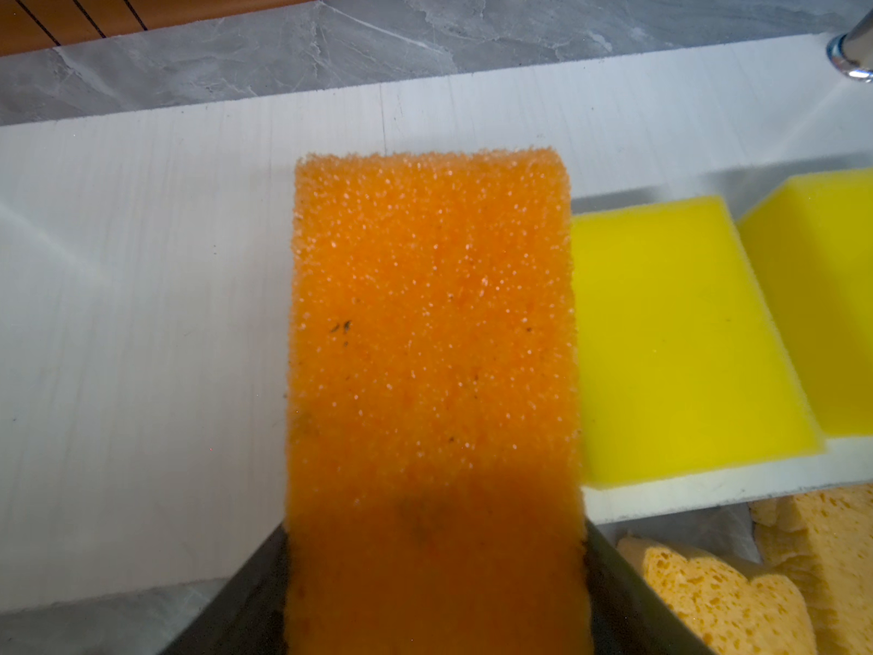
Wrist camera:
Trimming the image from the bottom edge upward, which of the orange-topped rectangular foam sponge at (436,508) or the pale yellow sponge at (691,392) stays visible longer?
the pale yellow sponge
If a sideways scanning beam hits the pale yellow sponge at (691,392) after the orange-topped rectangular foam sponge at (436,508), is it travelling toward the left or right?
right
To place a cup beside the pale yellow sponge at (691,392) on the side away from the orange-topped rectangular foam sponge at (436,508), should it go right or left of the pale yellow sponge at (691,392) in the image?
right
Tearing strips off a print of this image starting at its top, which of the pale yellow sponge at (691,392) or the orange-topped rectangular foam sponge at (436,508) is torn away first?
the pale yellow sponge
